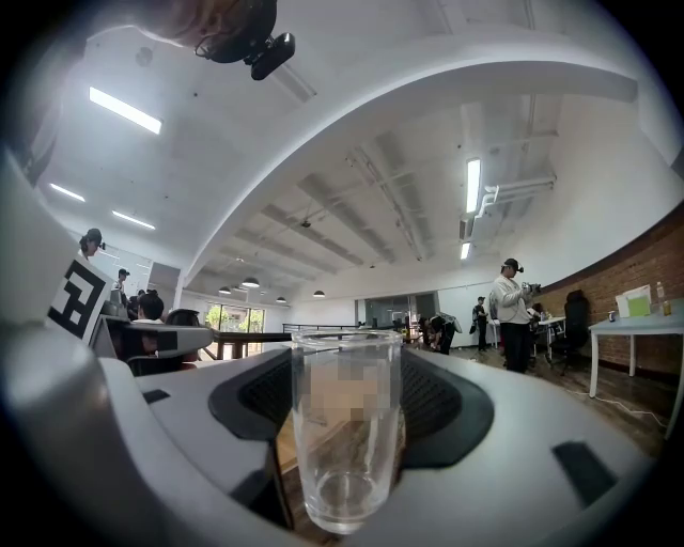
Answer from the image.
Q1. From where this photo was taken, how far away is point [223, 236]? No need to be exact.
A1. 6ft.

Q2. Could you check which is nearer to the camera, point [461, 163] or point [403, 229]?
A2. Point [461, 163].

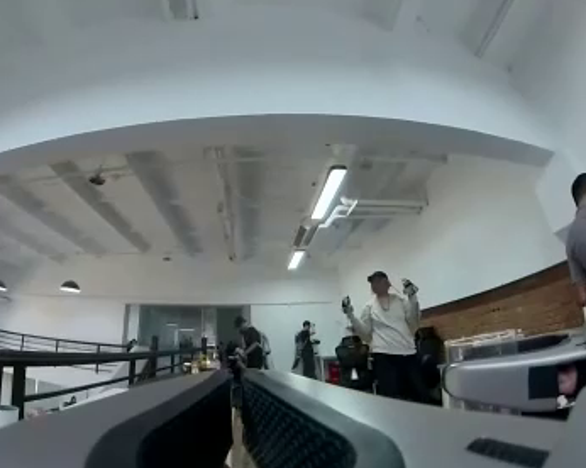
Q3. From where this photo was taken, how far away is point [148, 158]? No need to be exact.
A3. 10ft.

Q4. Could you check which is nearer to the camera, point [407, 229] or point [237, 275]?
A4. Point [407, 229].

